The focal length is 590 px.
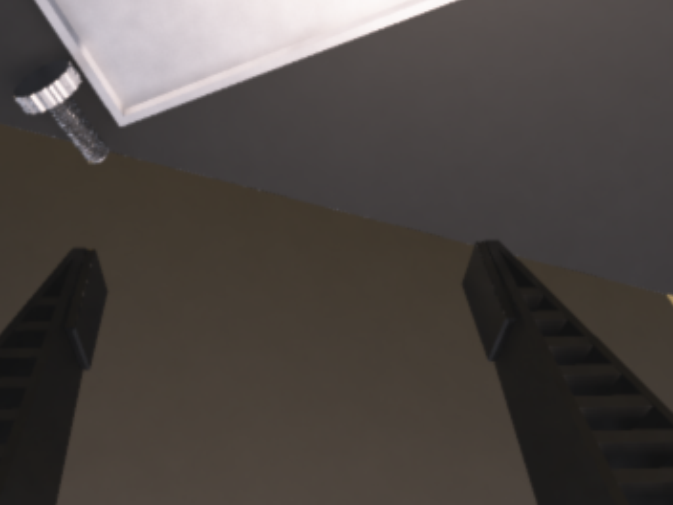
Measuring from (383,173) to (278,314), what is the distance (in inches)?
16.93

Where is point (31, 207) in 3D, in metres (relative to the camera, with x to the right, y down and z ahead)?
(-0.412, -0.061, 0.751)

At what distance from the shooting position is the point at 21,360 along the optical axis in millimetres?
100

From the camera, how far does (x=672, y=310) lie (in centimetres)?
131.1

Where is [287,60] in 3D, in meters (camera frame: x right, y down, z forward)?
(-0.030, -0.115, 0.343)

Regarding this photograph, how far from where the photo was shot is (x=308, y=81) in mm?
369

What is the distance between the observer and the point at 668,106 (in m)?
0.425

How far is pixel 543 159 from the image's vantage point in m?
0.444

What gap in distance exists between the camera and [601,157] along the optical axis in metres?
0.451

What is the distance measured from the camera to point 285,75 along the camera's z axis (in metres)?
0.363

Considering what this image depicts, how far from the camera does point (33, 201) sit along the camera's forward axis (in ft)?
2.490

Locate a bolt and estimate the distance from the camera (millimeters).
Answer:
(54, 94), 310 millimeters
